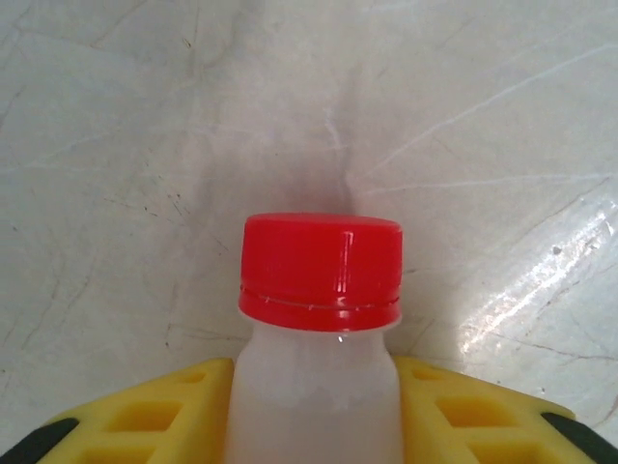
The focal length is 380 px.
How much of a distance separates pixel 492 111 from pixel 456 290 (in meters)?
0.040

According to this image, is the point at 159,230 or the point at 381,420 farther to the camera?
the point at 159,230

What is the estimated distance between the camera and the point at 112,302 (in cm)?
9.6

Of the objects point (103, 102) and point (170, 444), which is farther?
point (103, 102)

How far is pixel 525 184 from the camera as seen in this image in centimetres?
8.2

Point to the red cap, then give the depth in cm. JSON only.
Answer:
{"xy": [322, 266], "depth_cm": 6.5}

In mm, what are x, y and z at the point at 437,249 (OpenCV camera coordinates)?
(31, 4, 87)

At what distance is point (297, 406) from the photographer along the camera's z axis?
0.222ft

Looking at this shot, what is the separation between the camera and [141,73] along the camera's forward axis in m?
0.083

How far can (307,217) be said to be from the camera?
7.6 cm

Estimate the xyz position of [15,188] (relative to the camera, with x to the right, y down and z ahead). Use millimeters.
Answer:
(-70, -11, 91)

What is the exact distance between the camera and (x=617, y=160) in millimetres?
80

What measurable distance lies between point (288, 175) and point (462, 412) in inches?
2.33

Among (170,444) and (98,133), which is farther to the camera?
(98,133)

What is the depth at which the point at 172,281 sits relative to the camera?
0.093 m

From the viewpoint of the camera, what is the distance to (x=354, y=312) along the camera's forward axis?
6.7 cm

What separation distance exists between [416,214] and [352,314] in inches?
1.24
